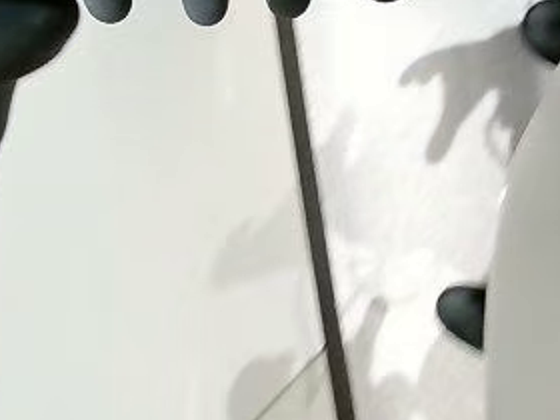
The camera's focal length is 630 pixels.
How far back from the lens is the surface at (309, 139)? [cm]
76.2 cm
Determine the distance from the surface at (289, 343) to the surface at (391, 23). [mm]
352 mm
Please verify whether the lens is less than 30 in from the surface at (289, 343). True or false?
True
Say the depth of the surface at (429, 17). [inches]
26.2 in
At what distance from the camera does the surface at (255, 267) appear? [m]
0.592 m
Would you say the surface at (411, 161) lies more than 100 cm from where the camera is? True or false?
False
